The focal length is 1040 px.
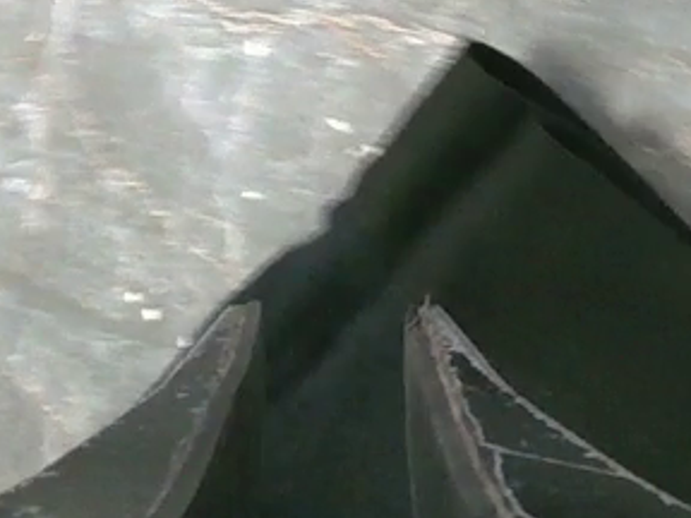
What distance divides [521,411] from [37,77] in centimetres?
21.5

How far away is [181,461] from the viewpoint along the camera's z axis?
9.0 cm

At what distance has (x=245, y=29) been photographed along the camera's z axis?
239 millimetres

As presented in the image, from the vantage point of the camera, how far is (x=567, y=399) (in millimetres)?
193

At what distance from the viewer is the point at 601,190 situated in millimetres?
188

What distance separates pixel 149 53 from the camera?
25.7 centimetres

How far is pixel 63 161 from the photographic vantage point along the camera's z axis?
0.28 m

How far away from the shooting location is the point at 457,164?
201mm

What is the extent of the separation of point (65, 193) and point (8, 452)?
0.08 meters

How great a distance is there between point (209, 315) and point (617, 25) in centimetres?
11.8

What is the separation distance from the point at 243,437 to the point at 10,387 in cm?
19.8

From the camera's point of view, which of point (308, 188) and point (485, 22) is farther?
point (308, 188)

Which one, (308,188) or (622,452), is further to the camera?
(308,188)

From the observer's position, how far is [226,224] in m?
0.25

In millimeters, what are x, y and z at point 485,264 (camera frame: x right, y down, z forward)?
(27, 1, 200)

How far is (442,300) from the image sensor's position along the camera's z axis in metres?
0.21

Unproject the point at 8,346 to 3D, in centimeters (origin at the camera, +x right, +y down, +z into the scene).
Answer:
(-9.5, 2.5, 29.4)

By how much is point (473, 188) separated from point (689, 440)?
0.06m

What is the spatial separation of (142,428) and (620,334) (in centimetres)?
11.1

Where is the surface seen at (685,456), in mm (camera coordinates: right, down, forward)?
(59, 34, 181)
